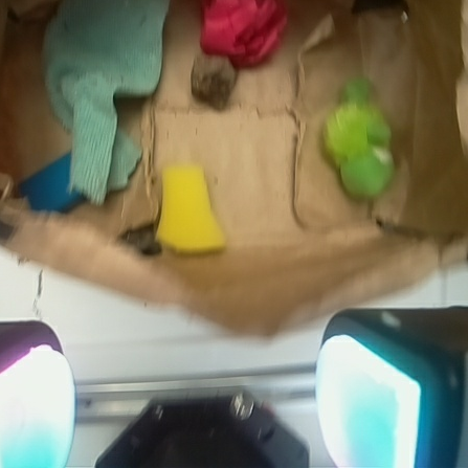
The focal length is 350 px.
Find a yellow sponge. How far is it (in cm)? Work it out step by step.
Location: (187, 212)
Endpoints: (191, 164), (191, 253)
Apparent span = 253 - 164 = 89 px
True span ~ 6.0 cm
Distance = focal length * true span / apparent span = 350 * 6.0 / 89 = 23.6 cm
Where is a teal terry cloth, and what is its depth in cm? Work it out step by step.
Location: (101, 71)
Endpoints: (46, 84), (147, 95)
Apparent span = sqrt((147 - 46)**2 + (95 - 84)**2) = 102 px
True span ~ 7.2 cm
Distance = focal length * true span / apparent span = 350 * 7.2 / 102 = 24.7 cm
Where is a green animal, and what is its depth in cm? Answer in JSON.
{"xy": [359, 152], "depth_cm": 22.7}
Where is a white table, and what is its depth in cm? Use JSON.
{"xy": [178, 326], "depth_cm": 24.2}
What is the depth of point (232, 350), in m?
0.242
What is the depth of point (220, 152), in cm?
25.6
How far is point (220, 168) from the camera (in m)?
0.255
